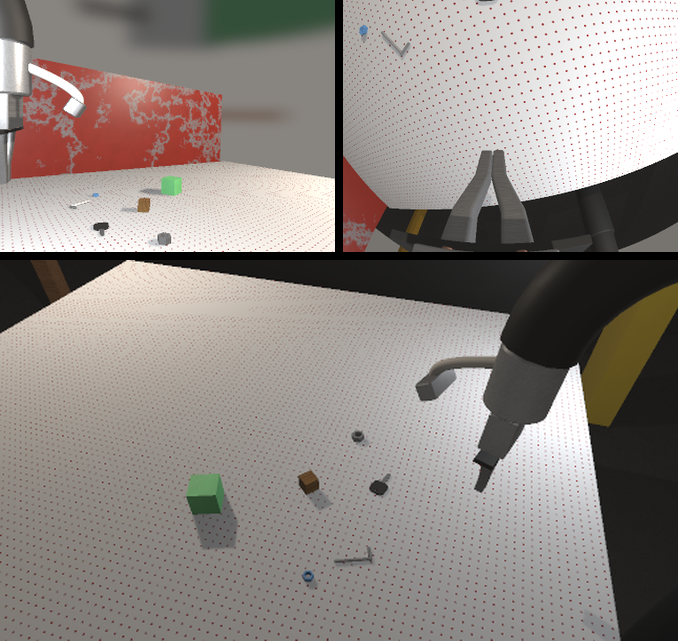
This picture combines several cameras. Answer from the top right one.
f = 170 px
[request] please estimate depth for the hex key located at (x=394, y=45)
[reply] ~165 mm
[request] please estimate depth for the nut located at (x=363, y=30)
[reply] ~147 mm
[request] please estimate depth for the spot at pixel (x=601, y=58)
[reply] ~168 mm
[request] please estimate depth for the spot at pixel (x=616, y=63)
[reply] ~169 mm
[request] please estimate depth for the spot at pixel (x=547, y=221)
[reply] ~1670 mm
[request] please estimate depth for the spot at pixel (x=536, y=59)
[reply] ~176 mm
